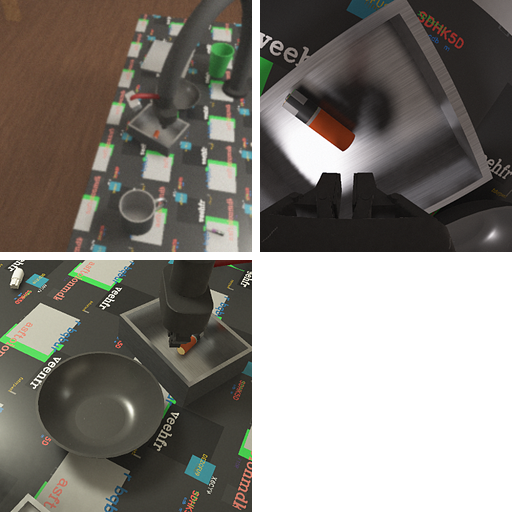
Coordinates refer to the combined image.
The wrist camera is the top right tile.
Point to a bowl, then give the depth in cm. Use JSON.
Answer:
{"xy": [489, 226], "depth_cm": 21.5}

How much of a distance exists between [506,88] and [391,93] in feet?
0.294

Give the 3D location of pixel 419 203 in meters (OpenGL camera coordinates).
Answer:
(0.023, -0.050, -0.140)

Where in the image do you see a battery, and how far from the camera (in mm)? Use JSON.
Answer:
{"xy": [318, 120], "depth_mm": 133}

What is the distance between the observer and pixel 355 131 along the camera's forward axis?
0.153 m

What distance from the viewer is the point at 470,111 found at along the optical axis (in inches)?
6.25

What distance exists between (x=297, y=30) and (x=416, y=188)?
13.2 cm

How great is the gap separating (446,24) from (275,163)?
160 millimetres

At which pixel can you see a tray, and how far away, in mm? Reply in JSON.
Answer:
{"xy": [369, 108], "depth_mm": 147}

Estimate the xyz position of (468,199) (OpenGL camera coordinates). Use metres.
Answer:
(0.080, -0.070, -0.198)

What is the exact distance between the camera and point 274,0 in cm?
11.3

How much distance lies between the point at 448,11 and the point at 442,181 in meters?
0.111

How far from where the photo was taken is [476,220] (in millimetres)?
208

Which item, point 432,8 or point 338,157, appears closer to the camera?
point 432,8

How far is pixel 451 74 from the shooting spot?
14.6 centimetres

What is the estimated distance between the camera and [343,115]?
14.8cm

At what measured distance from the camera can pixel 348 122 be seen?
150 millimetres

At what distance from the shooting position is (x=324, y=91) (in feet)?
0.457
